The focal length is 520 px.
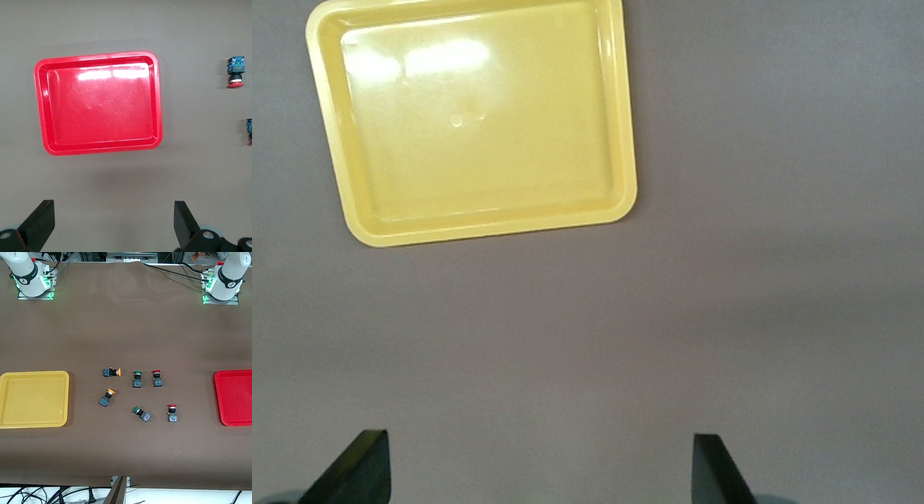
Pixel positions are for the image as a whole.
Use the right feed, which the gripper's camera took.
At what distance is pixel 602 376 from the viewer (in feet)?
2.183

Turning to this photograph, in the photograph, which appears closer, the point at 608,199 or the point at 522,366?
the point at 608,199

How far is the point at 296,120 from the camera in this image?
0.585 m

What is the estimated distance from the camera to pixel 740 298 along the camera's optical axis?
64.4 cm

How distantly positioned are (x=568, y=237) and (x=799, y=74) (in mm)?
321

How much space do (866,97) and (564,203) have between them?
1.207 feet

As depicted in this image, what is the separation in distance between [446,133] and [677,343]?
0.378m

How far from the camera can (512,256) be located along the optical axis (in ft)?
2.054

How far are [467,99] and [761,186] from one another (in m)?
0.355

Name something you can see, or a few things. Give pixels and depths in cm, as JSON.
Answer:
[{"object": "yellow tray", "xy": [477, 105], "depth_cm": 58.6}]

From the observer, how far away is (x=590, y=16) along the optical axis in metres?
0.567

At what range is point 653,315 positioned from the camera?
647 mm

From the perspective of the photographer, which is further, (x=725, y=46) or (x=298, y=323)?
(x=298, y=323)

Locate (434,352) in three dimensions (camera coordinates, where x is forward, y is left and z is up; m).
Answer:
(0.653, 0.196, -0.127)

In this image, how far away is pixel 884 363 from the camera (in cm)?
66.8

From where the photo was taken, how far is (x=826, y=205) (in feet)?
2.030

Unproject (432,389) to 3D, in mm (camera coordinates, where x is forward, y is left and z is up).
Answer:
(666, 201, -179)
